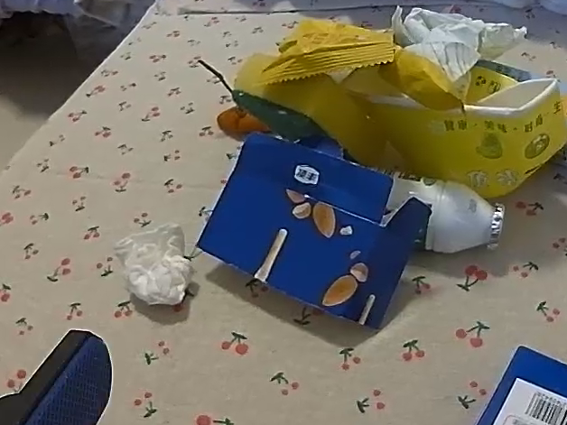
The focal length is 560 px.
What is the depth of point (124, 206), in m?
0.332
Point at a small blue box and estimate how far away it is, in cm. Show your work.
Pixel: (295, 218)
Opposite edges: (225, 184), (406, 266)
Apparent size = sqrt((406 - 225)^2 + (266 - 184)^2) = 199 px
True size: about 10.3 cm
Distance from the camera = focal length * true size / apparent size = 560 * 10.3 / 199 = 29.0 cm
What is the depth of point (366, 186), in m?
0.264
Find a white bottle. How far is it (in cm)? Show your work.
Pixel: (460, 223)
Opposite edges: (440, 252), (449, 182)
Apparent size = sqrt((449 - 440)^2 + (252 - 182)^2) = 71 px
True size: about 3.6 cm
Distance from the camera = focal length * true size / apparent size = 560 * 3.6 / 71 = 28.4 cm
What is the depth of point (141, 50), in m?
0.487
